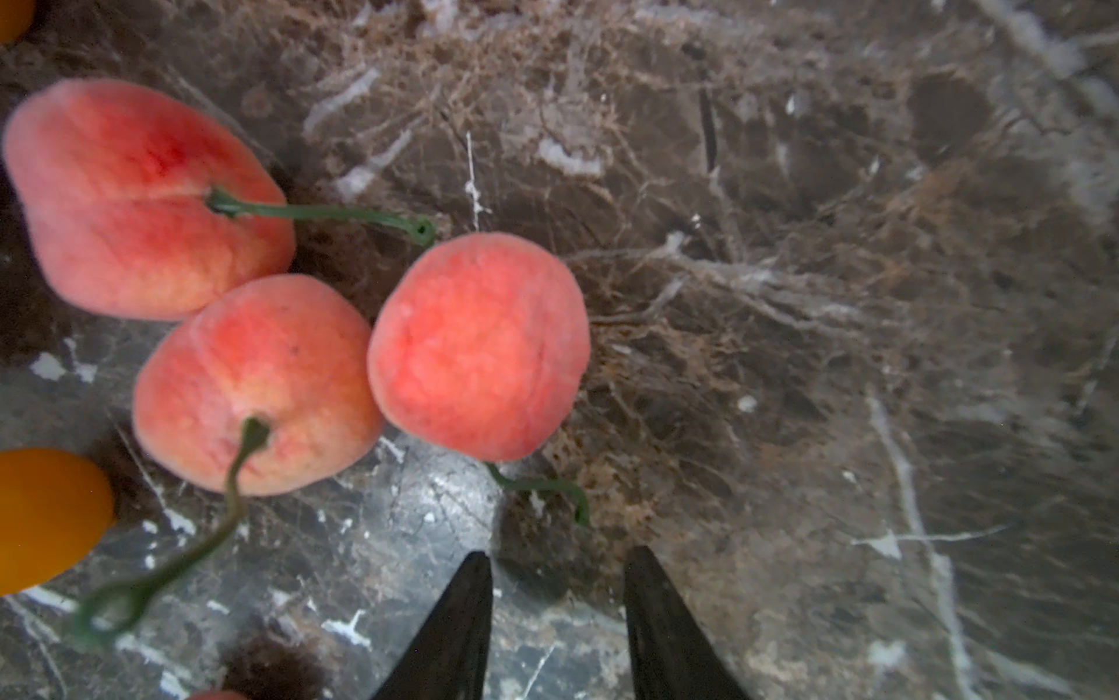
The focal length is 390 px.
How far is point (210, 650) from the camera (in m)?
0.118
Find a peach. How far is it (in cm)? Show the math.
Location: (479, 343)
Edge pixels: (383, 306), (581, 378)
Span in the image = sqrt((581 - 383)**2 + (378 - 306)**2) = 211 px
Physical span ~ 3.5 cm
Distance from the camera = focal length * physical span / span in the image = 390 * 3.5 / 211 = 6.5 cm
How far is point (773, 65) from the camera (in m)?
0.086
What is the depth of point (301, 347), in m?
0.071
